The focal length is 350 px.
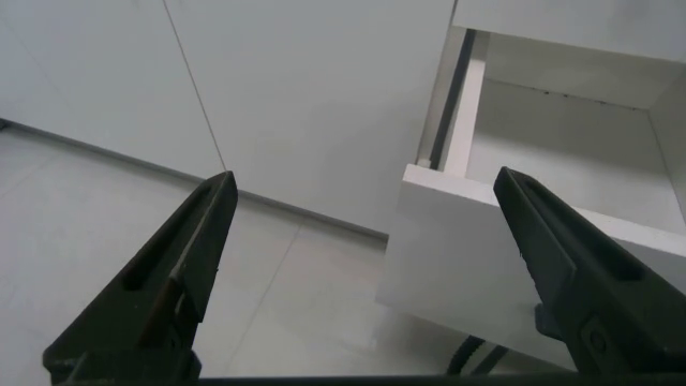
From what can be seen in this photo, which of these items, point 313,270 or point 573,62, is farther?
point 313,270

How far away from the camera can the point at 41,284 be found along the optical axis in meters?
0.70

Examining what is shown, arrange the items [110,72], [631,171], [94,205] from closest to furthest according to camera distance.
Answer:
[631,171] < [110,72] < [94,205]

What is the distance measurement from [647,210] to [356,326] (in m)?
0.49

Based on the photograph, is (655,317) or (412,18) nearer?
(655,317)

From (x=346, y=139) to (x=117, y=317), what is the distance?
48.2 centimetres

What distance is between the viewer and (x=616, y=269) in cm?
8.0

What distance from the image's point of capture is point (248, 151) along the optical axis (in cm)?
63.3

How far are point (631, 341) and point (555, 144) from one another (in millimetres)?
500

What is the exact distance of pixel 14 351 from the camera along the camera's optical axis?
62.7cm

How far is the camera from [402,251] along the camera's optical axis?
0.30 m

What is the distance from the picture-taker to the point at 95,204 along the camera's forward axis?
2.708 feet

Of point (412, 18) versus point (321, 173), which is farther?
point (321, 173)

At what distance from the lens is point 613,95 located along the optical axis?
524mm

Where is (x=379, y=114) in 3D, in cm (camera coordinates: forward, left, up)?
(48.1, -5.7, 11.3)

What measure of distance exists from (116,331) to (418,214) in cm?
22.2

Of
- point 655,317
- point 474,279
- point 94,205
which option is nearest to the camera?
point 655,317

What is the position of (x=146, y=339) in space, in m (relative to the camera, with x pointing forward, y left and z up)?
(0.067, 0.038, -0.028)

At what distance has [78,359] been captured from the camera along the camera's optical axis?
6.2 centimetres

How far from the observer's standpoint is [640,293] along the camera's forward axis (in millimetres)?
72

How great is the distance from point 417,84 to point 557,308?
0.38 metres

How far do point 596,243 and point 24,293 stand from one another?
3.100 feet

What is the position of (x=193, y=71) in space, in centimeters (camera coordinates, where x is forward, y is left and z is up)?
(53.6, 22.6, 19.4)
